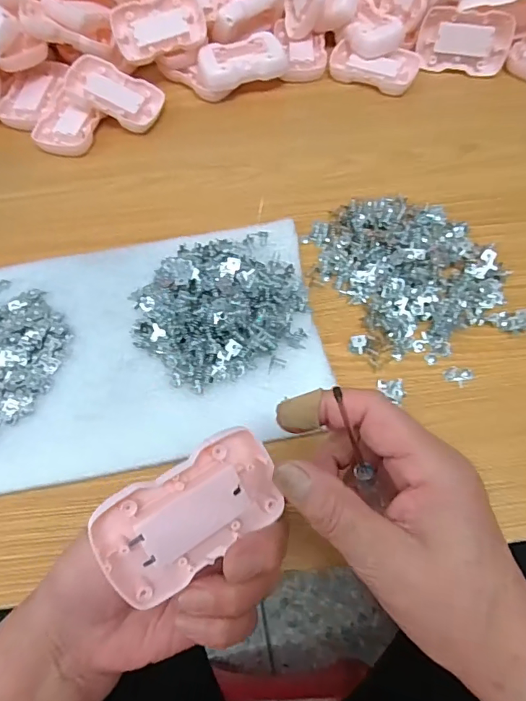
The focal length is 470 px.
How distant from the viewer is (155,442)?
32.1cm

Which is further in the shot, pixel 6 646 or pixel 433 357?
pixel 433 357

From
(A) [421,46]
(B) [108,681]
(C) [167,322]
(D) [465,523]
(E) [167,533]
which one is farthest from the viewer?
(A) [421,46]

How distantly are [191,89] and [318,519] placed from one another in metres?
0.464

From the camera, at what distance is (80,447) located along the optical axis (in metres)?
0.321

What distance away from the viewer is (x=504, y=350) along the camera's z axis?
352 mm

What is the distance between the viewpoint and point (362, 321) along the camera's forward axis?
14.36 inches

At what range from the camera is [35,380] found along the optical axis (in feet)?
1.126

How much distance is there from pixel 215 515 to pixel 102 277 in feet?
0.767

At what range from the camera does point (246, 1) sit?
478 millimetres

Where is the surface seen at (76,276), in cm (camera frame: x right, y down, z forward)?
(-15.3, -6.1, 38.6)

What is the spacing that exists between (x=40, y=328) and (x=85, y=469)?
0.119 m

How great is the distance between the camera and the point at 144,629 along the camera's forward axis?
237 mm

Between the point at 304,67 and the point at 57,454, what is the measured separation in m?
0.445

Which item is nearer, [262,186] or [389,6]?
[262,186]

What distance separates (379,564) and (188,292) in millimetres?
227

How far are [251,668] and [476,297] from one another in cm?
87.1

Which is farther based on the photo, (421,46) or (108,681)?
(421,46)

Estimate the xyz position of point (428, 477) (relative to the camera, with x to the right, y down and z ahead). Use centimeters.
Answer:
(7.0, 5.3, 19.6)

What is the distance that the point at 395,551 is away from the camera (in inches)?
7.46

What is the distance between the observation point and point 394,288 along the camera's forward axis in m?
0.362

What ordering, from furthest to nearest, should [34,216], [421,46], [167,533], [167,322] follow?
[421,46], [34,216], [167,322], [167,533]

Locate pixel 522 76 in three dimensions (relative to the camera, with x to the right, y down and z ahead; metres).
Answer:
(0.269, -0.284, 0.485)
